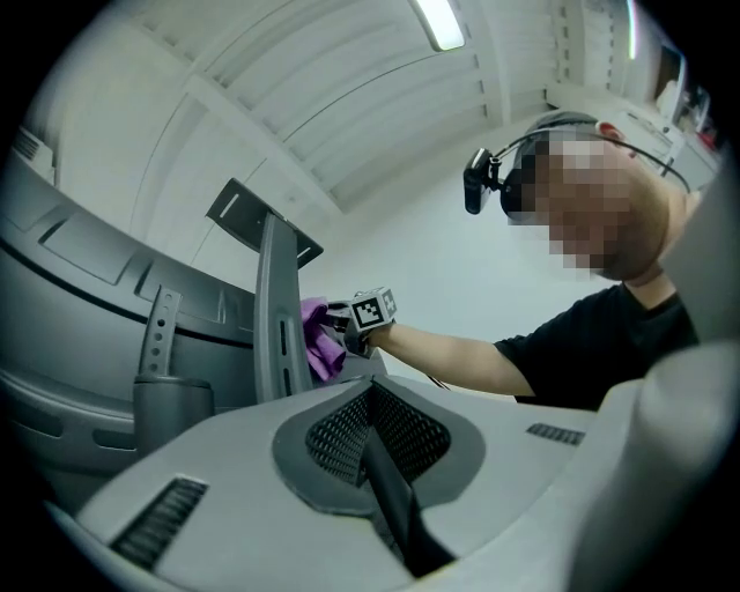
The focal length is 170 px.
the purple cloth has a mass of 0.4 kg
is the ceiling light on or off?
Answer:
it's on
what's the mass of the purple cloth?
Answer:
0.4 kg
hey which is further back, pixel x=294, y=297 or pixel x=422, y=169
Answer:
pixel x=422, y=169
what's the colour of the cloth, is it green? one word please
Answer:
purple
Are the camera and the spot seen at x=274, y=311 more than 110 millimetres apart?
Answer:
yes
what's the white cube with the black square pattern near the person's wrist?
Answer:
it's a cube with printed fiducial markers on it, used for tracking.
So is pixel x=341, y=256 further from the camera than 600 millimetres, would you say?
Answer:
yes
